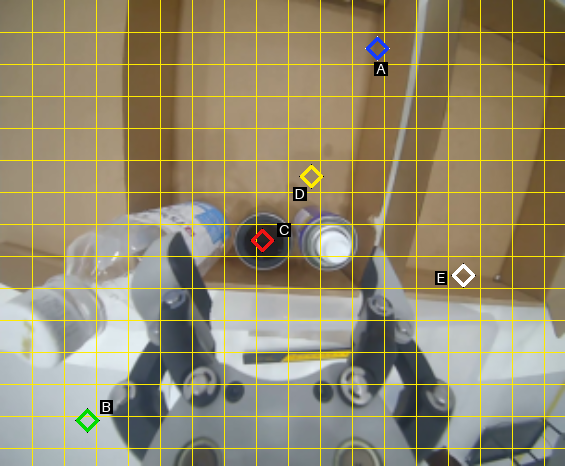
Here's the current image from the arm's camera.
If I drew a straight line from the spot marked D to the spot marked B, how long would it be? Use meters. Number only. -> 1.861
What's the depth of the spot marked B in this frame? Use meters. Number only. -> 1.125
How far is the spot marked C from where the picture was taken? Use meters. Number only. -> 0.196
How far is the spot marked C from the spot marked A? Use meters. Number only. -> 0.227
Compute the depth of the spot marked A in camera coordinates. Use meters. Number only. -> 0.202
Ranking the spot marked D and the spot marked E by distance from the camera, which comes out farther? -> spot marked E
